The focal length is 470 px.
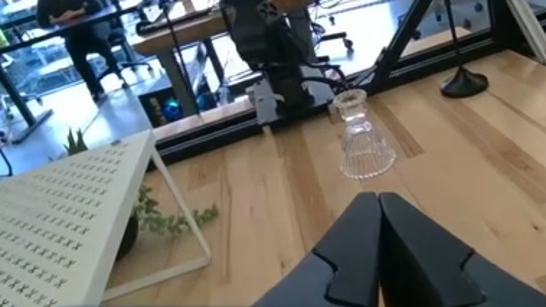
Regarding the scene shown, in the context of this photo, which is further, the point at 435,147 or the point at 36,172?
the point at 435,147

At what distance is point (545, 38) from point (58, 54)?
13.075 ft

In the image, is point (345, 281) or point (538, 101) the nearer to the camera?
point (345, 281)

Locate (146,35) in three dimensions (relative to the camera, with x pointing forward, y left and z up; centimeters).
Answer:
(213.8, 55.2, 52.4)

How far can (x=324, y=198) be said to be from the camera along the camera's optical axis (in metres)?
0.543

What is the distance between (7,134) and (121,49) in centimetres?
111.2

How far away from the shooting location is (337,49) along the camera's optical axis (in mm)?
3363

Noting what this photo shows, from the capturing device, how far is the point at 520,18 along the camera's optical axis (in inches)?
26.07

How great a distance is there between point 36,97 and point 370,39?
2771 mm

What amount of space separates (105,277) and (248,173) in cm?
38.4

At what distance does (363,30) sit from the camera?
3.432 meters

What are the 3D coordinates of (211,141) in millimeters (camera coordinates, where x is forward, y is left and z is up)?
(773, 97, 19)

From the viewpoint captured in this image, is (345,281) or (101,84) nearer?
(345,281)

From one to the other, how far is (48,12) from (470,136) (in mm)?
4007

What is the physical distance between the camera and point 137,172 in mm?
390

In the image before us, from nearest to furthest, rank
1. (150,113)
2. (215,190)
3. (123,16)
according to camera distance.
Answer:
(215,190), (150,113), (123,16)

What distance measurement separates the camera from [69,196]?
381 millimetres

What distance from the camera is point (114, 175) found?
1.272 feet

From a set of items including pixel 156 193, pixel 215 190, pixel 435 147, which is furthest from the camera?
pixel 156 193

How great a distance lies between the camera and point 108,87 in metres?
4.045

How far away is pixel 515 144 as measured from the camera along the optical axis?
494 millimetres

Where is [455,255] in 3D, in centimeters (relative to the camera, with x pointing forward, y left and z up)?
(7.0, -2.9, -1.6)

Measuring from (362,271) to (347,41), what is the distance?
331.9cm
